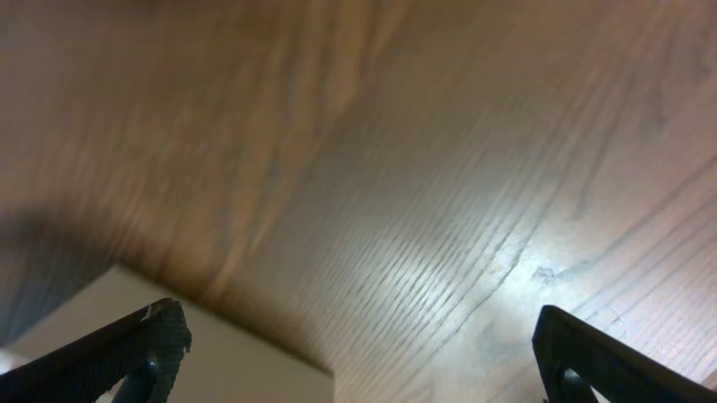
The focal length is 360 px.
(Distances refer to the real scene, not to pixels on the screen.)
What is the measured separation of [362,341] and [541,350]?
20.8cm

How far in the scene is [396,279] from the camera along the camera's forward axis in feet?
0.872

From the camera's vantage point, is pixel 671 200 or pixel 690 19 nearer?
pixel 690 19

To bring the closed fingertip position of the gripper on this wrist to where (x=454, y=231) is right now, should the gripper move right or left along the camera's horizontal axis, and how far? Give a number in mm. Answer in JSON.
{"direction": "right", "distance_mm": 70}

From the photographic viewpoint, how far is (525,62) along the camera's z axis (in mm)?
222

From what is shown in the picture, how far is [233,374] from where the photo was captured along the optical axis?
0.241 meters

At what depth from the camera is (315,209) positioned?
0.250 m

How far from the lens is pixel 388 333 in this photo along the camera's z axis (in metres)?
0.280

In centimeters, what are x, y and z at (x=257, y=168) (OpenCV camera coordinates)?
(-6.5, -2.1, 24.2)

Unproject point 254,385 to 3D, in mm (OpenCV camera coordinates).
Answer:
(-68, 126, 245)

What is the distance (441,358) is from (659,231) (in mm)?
183

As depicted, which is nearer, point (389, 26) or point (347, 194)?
point (389, 26)

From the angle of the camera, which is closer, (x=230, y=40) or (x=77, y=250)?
(x=230, y=40)

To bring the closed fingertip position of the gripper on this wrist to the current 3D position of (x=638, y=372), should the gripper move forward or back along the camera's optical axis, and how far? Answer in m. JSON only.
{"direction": "back", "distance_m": 0.033}

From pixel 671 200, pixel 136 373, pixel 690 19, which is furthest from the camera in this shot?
pixel 671 200

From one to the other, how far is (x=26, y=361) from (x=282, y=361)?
15.2 cm

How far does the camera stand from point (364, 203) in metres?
0.249

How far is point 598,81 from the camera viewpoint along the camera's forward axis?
0.739 feet

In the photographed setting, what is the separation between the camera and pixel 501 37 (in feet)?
0.715

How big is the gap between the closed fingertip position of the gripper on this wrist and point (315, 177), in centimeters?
15.9

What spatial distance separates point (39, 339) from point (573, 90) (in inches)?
13.24

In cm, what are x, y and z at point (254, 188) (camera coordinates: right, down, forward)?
(-6.8, -0.8, 24.6)

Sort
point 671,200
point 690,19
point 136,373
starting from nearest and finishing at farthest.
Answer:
point 136,373
point 690,19
point 671,200

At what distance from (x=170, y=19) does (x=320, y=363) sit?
262 mm

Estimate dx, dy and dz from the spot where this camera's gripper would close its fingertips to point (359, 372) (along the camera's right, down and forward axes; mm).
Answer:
(3, 104, 196)

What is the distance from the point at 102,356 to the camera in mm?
67

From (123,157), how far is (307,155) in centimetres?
12.2
